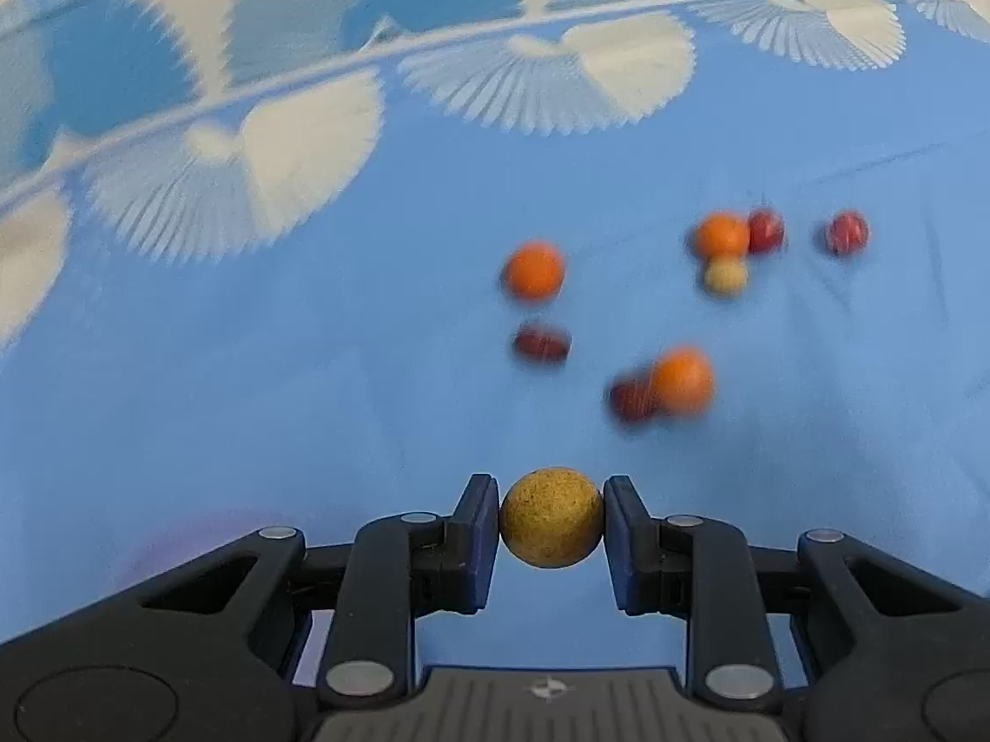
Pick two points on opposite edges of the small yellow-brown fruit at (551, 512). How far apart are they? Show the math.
Real span: about 2.2 cm
Edge pixels: (551, 468), (551, 568)
Span in pixels = 568 - 468 = 100 px
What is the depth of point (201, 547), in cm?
30.3
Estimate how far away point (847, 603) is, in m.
0.073
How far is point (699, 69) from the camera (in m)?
0.546
